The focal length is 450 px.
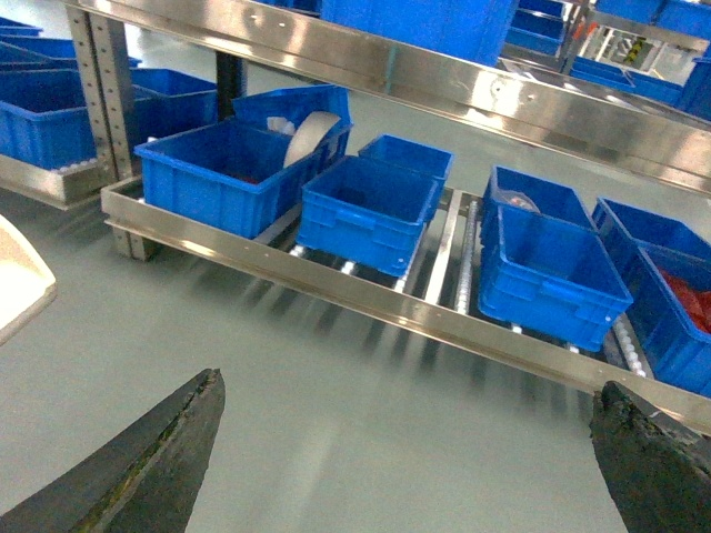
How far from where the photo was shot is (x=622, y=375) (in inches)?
40.58

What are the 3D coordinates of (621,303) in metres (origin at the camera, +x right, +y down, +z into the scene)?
(0.603, 0.065, 1.026)

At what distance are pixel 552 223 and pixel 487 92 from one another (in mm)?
706

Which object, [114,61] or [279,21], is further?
[114,61]

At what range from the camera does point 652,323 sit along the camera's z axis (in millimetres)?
1157

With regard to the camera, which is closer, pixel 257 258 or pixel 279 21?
pixel 279 21

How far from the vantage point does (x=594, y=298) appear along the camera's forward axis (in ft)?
3.350

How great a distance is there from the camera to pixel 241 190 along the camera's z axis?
110.2cm

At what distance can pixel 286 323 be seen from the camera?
148.1cm

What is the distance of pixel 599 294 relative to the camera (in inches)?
40.03

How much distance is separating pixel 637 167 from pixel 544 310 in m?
0.398

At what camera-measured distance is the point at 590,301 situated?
1.023 metres

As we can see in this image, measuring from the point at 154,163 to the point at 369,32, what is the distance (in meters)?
0.667

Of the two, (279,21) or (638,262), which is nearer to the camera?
(279,21)

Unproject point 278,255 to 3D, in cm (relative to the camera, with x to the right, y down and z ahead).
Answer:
(-21.6, -5.2, 115.3)

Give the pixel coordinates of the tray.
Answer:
(17, 283)

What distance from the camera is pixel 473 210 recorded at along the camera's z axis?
5.830ft

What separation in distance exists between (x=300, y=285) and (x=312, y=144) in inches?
20.73
